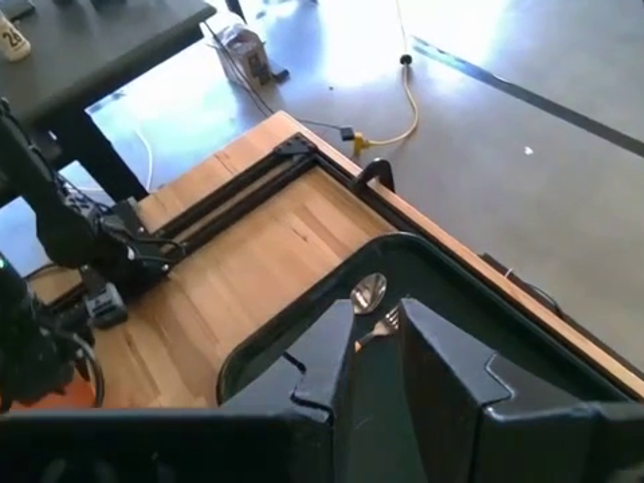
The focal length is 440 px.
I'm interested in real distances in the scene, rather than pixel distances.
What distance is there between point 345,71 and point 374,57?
7.66 inches

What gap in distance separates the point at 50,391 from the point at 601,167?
75.96 inches

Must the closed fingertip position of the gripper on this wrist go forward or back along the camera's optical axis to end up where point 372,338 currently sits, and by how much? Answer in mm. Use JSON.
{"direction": "forward", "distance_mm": 461}

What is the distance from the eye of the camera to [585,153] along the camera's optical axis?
5.727ft

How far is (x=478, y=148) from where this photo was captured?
189.1cm

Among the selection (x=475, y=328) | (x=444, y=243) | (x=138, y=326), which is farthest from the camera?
(x=138, y=326)

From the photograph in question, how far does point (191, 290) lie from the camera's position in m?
0.69

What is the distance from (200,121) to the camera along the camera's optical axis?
2306mm

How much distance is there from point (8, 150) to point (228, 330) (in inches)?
13.74

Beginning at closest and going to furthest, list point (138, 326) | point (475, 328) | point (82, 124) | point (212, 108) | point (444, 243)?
point (475, 328) < point (444, 243) < point (138, 326) < point (82, 124) < point (212, 108)

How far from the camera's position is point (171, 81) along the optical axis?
2600 mm

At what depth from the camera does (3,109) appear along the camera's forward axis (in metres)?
0.51

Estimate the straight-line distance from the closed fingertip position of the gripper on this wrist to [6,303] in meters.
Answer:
0.42

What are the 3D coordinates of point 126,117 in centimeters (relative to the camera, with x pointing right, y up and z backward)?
(-109.3, 69.8, -247.4)

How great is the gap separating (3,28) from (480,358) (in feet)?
3.84

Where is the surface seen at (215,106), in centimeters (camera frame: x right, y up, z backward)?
(-56.9, 72.5, -235.3)

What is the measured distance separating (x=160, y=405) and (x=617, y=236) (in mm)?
1586

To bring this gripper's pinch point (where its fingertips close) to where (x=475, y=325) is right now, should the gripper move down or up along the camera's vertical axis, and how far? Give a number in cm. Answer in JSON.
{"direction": "down", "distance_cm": 8.9}

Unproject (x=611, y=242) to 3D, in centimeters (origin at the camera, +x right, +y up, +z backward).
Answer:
(103.0, -0.2, -149.2)

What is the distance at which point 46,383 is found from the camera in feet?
1.34

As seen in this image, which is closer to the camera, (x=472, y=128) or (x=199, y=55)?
(x=472, y=128)

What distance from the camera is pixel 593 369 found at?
1.560ft

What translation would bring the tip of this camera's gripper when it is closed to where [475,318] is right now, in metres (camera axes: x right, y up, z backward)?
(0.184, -0.081, -0.444)

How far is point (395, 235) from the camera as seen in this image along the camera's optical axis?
63.3cm

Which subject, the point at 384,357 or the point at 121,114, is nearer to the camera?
the point at 384,357

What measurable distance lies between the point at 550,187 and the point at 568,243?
277 millimetres

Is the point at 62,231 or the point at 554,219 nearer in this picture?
the point at 62,231
